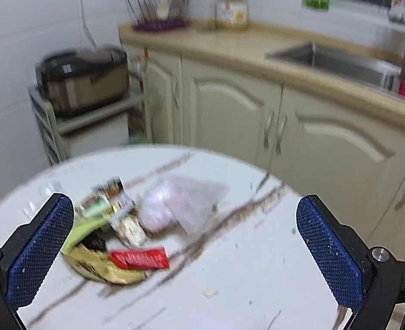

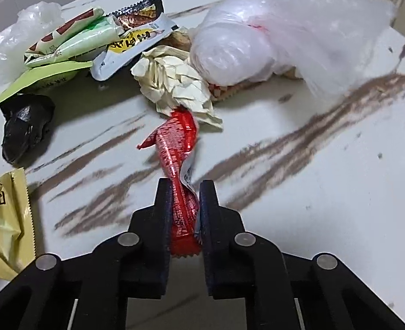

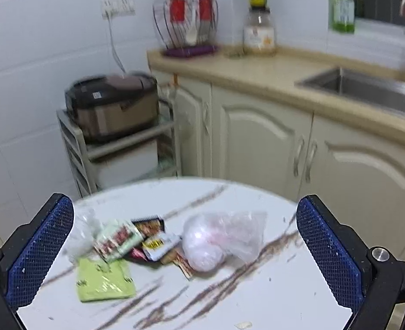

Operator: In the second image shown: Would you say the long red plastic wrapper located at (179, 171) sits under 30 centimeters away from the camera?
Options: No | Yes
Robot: Yes
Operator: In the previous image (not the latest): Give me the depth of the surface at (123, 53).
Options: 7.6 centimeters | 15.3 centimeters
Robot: 15.3 centimeters
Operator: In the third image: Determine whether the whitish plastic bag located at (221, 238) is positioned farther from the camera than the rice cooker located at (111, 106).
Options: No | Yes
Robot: No
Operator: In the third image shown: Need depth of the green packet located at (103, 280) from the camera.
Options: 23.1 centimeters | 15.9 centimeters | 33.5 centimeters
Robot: 33.5 centimeters
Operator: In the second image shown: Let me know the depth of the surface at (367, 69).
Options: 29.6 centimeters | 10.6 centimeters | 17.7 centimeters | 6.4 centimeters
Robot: 17.7 centimeters
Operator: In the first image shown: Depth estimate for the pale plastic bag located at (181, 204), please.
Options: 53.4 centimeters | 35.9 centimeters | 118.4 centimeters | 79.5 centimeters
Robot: 35.9 centimeters
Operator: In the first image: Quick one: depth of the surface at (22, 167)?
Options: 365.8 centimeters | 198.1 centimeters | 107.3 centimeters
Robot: 107.3 centimeters
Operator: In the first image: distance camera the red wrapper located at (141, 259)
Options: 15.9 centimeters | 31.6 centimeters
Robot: 31.6 centimeters
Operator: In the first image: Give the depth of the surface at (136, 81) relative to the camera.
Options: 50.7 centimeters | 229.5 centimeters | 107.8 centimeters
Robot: 107.8 centimeters
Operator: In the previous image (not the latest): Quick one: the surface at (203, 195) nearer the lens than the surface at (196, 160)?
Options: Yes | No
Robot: Yes
